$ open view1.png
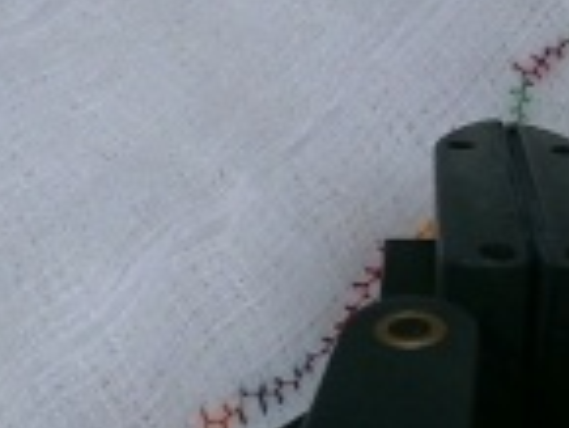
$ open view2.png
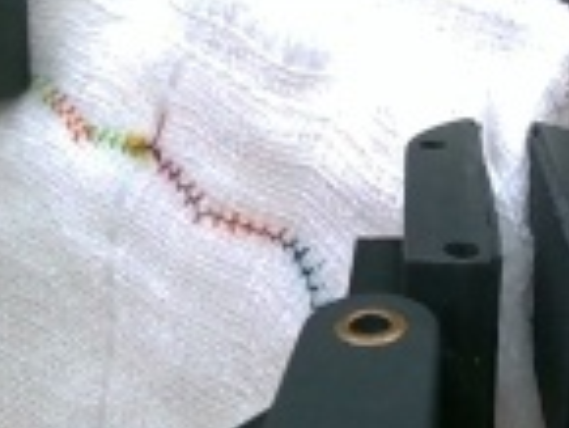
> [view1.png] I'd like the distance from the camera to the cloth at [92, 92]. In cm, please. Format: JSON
{"answer_cm": 15.3}
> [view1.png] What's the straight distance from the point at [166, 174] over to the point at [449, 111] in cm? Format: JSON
{"answer_cm": 4.8}
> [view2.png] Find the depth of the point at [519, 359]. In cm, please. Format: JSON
{"answer_cm": 10.7}
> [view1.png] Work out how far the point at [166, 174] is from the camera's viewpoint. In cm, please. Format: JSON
{"answer_cm": 14.4}
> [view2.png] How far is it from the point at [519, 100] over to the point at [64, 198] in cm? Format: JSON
{"answer_cm": 9.0}
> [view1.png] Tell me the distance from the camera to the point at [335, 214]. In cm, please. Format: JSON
{"answer_cm": 12.8}
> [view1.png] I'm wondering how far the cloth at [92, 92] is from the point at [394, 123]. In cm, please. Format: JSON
{"answer_cm": 5.5}
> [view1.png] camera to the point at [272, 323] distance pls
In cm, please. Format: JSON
{"answer_cm": 11.7}
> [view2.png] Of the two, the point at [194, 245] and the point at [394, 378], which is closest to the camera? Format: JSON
{"answer": "point at [394, 378]"}
